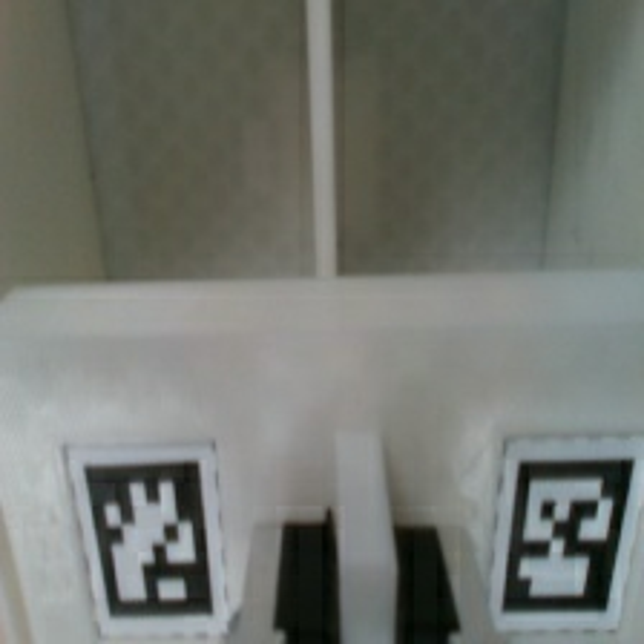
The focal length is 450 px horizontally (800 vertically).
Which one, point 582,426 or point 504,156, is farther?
point 504,156

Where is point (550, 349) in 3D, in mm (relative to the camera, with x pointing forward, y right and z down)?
(69, 34, 3)

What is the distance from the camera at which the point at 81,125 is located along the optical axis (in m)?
0.117

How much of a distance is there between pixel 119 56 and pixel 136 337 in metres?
0.064

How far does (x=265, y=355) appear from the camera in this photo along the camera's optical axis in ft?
0.227

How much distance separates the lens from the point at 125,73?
0.115m

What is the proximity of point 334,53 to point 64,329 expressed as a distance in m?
0.071

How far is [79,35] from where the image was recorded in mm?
112

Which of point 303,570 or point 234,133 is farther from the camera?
point 234,133

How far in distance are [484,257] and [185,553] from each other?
90 mm

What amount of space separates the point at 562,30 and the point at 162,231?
0.352 ft

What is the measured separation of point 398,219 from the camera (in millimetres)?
124

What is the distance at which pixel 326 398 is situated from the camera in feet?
0.233

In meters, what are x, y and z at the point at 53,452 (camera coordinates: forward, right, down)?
(0.073, -0.044, 0.012)

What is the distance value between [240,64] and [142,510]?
0.067m

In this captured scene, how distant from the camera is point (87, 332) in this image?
69 millimetres

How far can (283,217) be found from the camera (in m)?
0.124

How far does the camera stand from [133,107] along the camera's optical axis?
117 mm

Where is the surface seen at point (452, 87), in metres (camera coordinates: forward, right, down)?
(0.116, 0.032, -0.033)

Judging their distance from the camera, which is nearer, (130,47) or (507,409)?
(507,409)

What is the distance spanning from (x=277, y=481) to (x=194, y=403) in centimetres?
1.5
